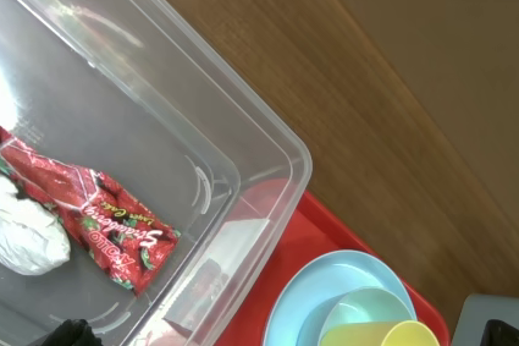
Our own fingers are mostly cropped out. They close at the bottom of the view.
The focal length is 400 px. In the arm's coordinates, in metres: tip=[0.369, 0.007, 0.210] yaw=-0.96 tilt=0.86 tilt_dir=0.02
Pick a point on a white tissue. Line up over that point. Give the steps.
White tissue: pixel (22, 229)
Where the gripper would land: (117, 308)
Gap right in the image ≈ -0.062 m
Gap up in the image ≈ 0.046 m
Image right, in the arm's axes = (cos(yaw), sin(yaw)) = (cos(-0.96), sin(-0.96)) = (0.574, -0.819)
Image up, in the arm's axes = (-sin(yaw), cos(yaw)) = (0.819, 0.574)
Move = gap right × image right + gap up × image up = -0.062 × (0.574, -0.819) + 0.046 × (0.819, 0.574) = (0.002, 0.077) m
New position = tip + move = (0.369, 0.007) + (0.002, 0.077) = (0.371, 0.084) m
Distance to move = √(0.002² + 0.077²) = 0.077 m
Lined up before the move (within 0.02 m)? 0.077 ≥ 0.02, so no
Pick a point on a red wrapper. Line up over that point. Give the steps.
Red wrapper: pixel (83, 206)
Where the gripper would land: (117, 308)
Gap right in the image ≈ -0.030 m
Gap up in the image ≈ 0.066 m
Image right, in the arm's axes = (cos(yaw), sin(yaw)) = (cos(-0.96), sin(-0.96)) = (0.574, -0.819)
Image up, in the arm's axes = (-sin(yaw), cos(yaw)) = (0.819, 0.574)
Move = gap right × image right + gap up × image up = -0.030 × (0.574, -0.819) + 0.066 × (0.819, 0.574) = (0.037, 0.062) m
New position = tip + move = (0.369, 0.007) + (0.037, 0.062) = (0.406, 0.069) m
Distance to move = √(0.037² + 0.062²) = 0.072 m
Lined up before the move (within 0.02 m)? 0.072 ≥ 0.02, so no
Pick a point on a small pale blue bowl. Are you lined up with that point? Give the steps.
Small pale blue bowl: pixel (357, 309)
Where the gripper would land: (117, 308)
Gap right in the image ≈ 0.204 m
Gap up in the image ≈ -0.004 m
Image right, in the arm's axes = (cos(yaw), sin(yaw)) = (cos(-0.96), sin(-0.96)) = (0.574, -0.819)
Image up, in the arm's axes = (-sin(yaw), cos(yaw)) = (0.819, 0.574)
Move = gap right × image right + gap up × image up = 0.204 × (0.574, -0.819) + (-0.004) × (0.819, 0.574) = (0.114, -0.169) m
New position = tip + move = (0.369, 0.007) + (0.114, -0.169) = (0.483, -0.162) m
Distance to move = √(0.114² + (-0.169)²) = 0.204 m
Lined up (within 0.02 m)? 0.204 ≥ 0.02, so no
